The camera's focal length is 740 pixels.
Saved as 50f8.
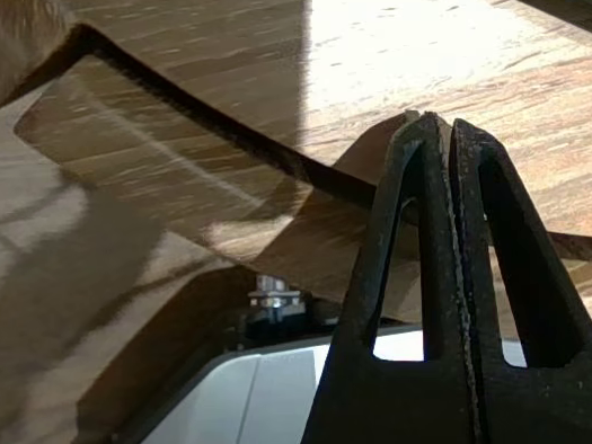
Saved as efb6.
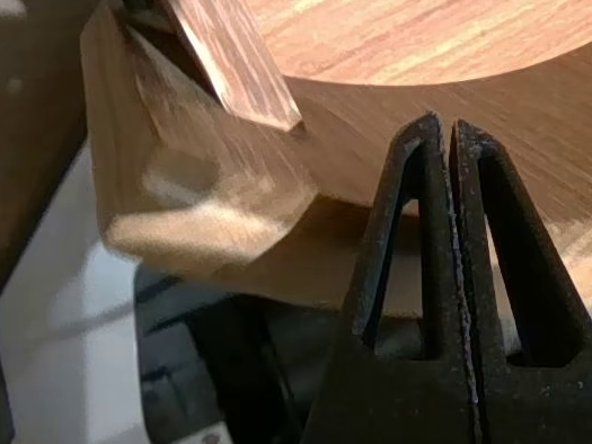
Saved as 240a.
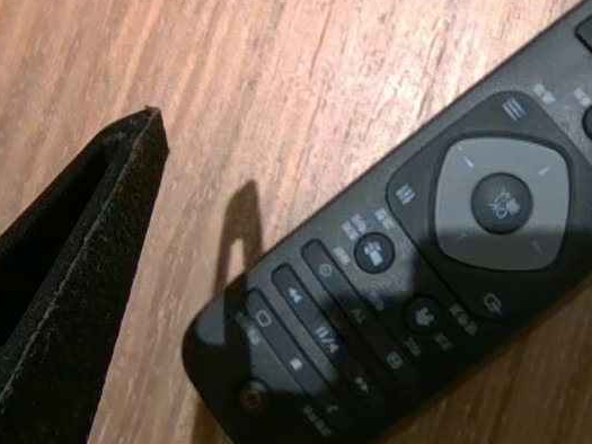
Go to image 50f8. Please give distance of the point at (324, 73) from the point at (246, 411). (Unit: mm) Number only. 438
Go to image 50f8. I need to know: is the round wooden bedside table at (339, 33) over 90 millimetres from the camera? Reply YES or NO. YES.
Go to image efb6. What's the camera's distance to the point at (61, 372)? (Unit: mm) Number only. 517
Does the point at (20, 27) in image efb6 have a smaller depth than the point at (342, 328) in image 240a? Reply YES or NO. NO.
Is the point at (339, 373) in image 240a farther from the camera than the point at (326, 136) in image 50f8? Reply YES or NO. YES.
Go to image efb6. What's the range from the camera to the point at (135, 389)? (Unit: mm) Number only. 535
